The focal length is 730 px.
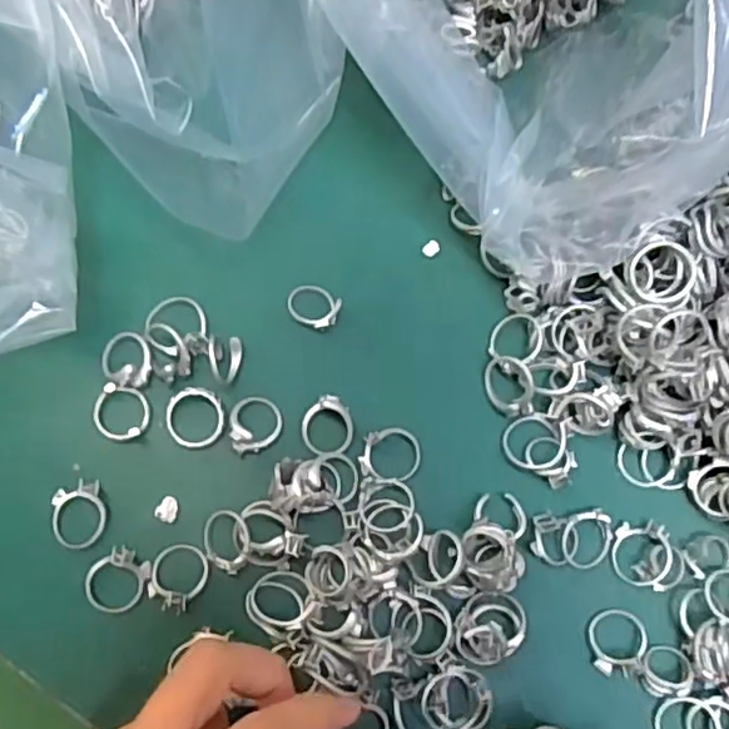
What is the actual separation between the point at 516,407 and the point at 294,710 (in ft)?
0.447

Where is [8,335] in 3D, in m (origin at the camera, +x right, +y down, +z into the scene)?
(-0.121, -0.010, 0.242)

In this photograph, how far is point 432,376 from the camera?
293 mm

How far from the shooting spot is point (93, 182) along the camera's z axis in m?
0.287

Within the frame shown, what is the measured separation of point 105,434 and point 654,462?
209mm

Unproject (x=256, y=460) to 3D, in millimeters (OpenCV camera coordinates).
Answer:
(-41, 36, 273)

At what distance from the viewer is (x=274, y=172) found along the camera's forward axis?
282 millimetres

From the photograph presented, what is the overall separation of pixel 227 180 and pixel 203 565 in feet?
0.465

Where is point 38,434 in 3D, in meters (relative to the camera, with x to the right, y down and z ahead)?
(-0.122, 0.026, 0.265)

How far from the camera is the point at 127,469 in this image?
267 millimetres

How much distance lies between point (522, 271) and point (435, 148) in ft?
0.184

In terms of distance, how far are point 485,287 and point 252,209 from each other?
96 mm

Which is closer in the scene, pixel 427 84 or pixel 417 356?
pixel 427 84

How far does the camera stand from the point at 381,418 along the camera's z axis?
291mm

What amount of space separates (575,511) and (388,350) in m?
0.094

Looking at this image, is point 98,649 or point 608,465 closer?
point 98,649

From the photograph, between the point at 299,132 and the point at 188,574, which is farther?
the point at 299,132

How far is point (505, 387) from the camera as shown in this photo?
0.288m

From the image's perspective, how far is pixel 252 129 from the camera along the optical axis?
11.03 inches

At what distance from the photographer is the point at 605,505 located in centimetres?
28.3

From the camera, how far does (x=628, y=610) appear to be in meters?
0.271
